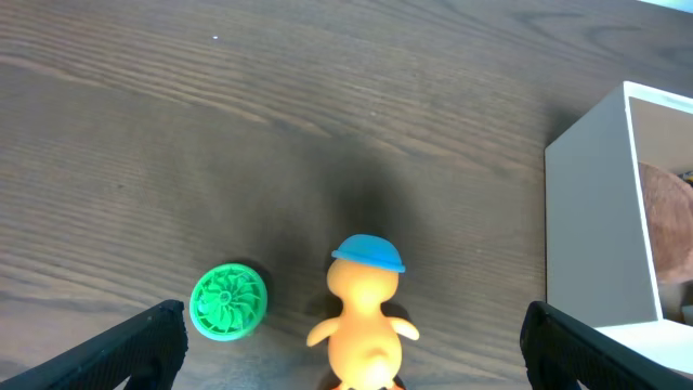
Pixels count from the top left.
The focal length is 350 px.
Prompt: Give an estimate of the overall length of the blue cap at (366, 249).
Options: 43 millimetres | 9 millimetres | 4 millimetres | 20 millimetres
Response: 43 millimetres

